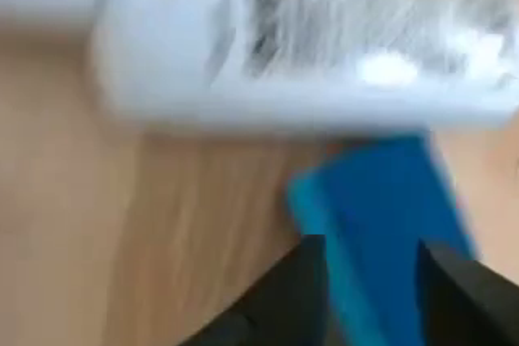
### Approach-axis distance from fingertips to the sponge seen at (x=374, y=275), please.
That'd be 3.7 cm.

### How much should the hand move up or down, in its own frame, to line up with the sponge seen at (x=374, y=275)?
You'd move 2.7 cm down.

